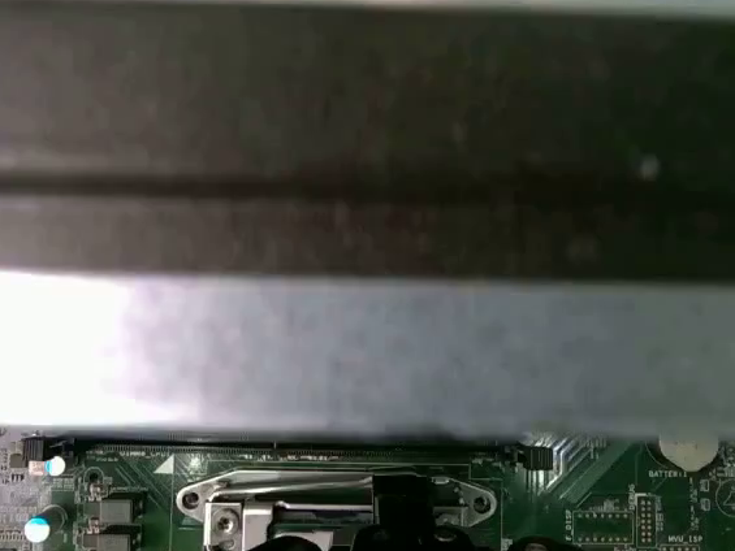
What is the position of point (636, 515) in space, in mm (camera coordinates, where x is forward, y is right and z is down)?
(168, 89, 79)

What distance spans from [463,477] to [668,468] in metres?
0.069

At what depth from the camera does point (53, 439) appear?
159 mm

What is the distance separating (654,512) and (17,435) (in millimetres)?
211

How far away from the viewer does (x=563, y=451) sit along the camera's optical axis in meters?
0.167

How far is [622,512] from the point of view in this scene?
16.8 centimetres

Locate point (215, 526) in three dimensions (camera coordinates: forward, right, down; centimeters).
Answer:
(15.8, -4.7, 7.9)

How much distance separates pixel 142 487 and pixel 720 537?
7.50 inches

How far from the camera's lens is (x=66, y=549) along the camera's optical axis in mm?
162

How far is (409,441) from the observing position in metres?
0.166

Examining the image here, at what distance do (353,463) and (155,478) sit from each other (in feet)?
0.211

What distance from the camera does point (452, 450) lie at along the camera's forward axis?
16.6cm

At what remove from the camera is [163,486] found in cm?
16.4

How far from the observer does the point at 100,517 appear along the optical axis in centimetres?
15.7

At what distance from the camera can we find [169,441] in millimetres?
165

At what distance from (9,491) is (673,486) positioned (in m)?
0.217

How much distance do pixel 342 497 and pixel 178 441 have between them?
0.056m

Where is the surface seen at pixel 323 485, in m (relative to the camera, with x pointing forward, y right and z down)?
(0.163, -0.014, 0.067)
